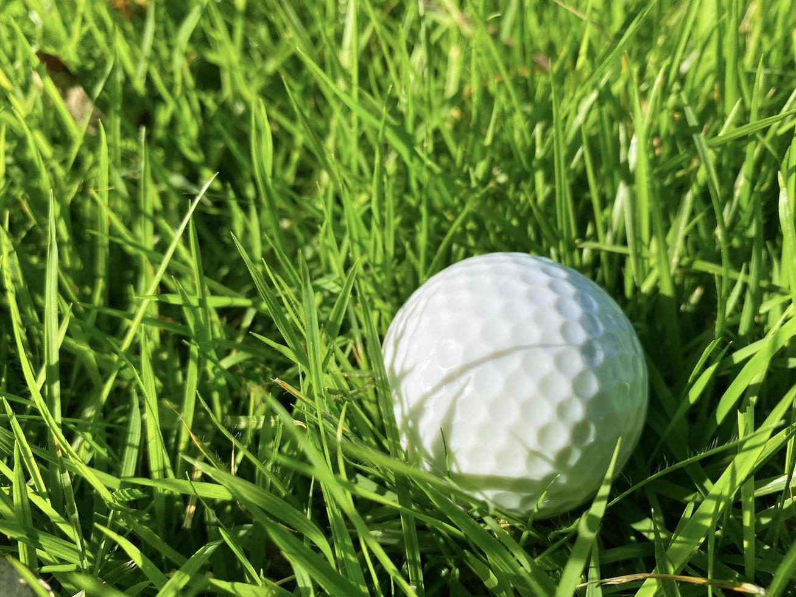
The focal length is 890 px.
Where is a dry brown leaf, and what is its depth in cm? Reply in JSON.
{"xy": [69, 91], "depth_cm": 20.8}
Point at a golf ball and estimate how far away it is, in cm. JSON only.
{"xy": [516, 379], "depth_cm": 14.3}
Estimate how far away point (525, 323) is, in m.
0.15
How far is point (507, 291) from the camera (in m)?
0.15
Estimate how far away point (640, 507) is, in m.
0.16
